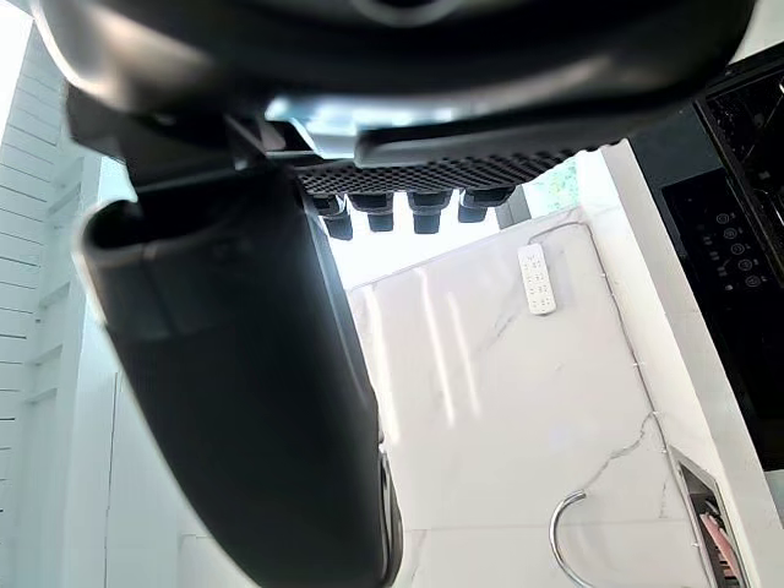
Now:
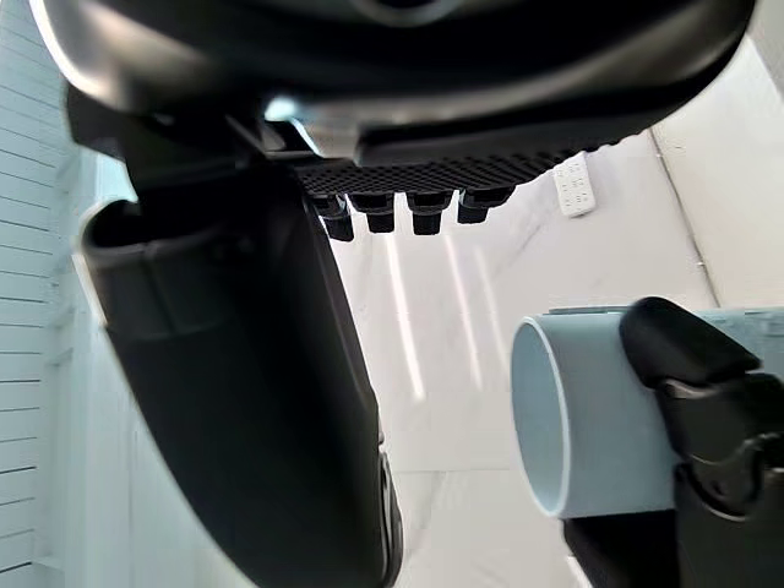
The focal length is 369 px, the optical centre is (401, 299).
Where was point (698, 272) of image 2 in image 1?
[634, 370]
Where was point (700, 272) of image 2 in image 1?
[635, 370]
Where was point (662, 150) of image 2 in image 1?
[606, 274]
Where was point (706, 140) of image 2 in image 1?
[633, 297]
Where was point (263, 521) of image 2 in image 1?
on the gripper
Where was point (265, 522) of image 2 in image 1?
on the gripper
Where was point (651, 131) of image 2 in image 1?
[599, 254]
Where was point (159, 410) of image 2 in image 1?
on the gripper
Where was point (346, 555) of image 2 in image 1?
on the gripper
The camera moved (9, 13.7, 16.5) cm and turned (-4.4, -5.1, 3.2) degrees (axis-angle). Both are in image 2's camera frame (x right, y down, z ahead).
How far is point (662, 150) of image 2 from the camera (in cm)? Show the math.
Match in image 1: (606, 274)
Lens distortion: small
With the camera's turn undone = (606, 274) rotated by (4.4, 5.1, -3.2) degrees = (651, 230)
Shift in y = 230 − 150 = 80 px
Pixels from centre = 230 − 299 = -69 px
Depth = (focal length × move down − pixels from centre × move ahead) / shift = (369 × 13.7 − (-69) × 16.5) / 80 = (5055.3 − (-1138.5)) / 80 = 6193.8 / 80 = 77.4 cm
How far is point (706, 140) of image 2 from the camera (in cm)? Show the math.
Match in image 1: (633, 297)
Lens distortion: small
With the camera's turn undone = (633, 297) rotated by (4.4, 5.1, -3.2) degrees = (682, 253)
Shift in y = 253 − 140 = 113 px
Pixels from centre = 253 − 299 = -46 px
Depth = (focal length × move down − pixels from centre × move ahead) / shift = (369 × 13.7 − (-46) × 16.5) / 113 = (5055.3 − (-759)) / 113 = 5814.3 / 113 = 51.5 cm
